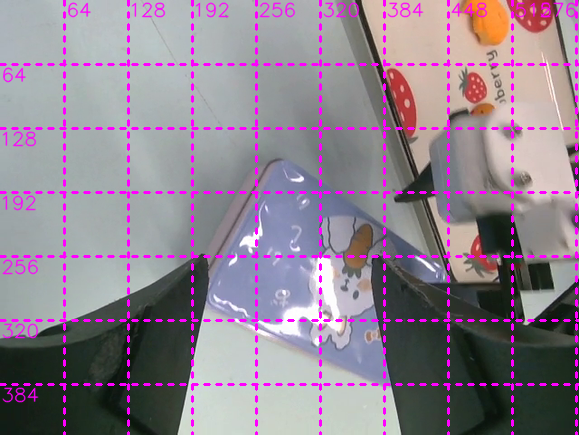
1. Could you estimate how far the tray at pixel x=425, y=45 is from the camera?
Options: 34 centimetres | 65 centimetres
34 centimetres
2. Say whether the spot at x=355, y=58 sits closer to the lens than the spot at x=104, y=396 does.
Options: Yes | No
No
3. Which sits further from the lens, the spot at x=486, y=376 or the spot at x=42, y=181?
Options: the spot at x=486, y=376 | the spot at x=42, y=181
the spot at x=42, y=181
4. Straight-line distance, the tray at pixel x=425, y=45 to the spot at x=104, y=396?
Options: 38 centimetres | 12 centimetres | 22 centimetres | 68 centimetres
38 centimetres
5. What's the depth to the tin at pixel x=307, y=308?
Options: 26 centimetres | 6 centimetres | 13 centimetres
26 centimetres
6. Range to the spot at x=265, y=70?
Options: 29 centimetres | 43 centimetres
29 centimetres
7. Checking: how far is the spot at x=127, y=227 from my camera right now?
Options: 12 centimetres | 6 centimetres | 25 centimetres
25 centimetres
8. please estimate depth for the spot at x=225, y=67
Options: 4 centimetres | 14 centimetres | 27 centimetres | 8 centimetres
27 centimetres
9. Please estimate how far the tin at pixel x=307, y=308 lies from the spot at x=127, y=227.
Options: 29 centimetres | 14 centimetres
14 centimetres
